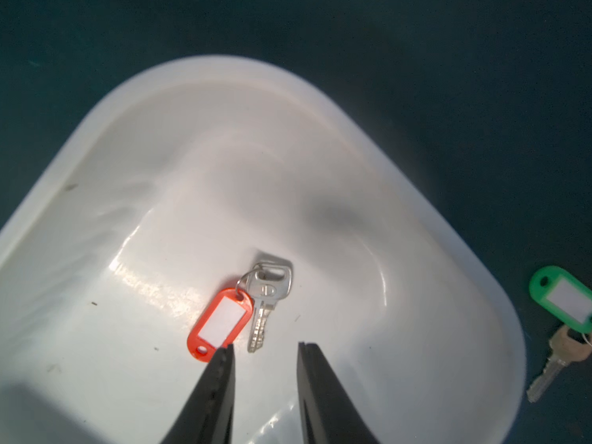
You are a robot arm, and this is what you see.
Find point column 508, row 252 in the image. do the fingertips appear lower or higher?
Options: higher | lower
lower
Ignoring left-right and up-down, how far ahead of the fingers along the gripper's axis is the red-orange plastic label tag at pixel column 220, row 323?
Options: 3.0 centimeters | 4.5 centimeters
4.5 centimeters
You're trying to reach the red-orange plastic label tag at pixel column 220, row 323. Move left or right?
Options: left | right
left
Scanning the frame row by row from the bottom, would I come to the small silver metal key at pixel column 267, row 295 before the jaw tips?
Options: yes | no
no
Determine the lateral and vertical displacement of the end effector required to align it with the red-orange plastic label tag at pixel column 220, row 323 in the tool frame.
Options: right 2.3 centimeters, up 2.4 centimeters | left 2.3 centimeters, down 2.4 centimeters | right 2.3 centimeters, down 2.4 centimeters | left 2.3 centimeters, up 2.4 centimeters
left 2.3 centimeters, down 2.4 centimeters
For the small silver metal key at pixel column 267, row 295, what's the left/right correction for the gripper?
Right 0.3 centimeters.
